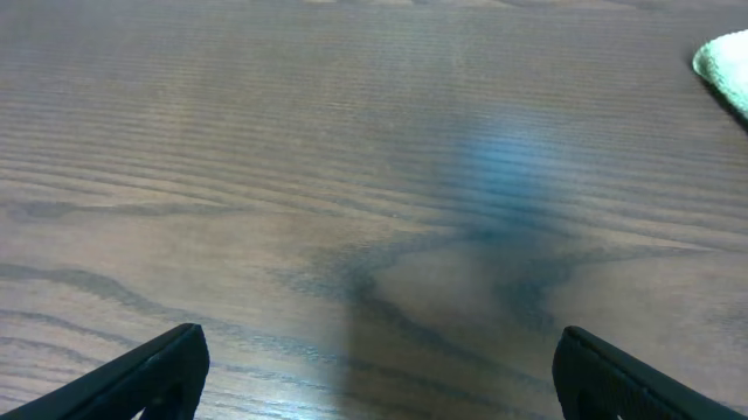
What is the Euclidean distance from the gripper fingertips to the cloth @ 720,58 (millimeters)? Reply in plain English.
The gap between the jaw tips and the cloth @ 720,58 is about 279 mm.
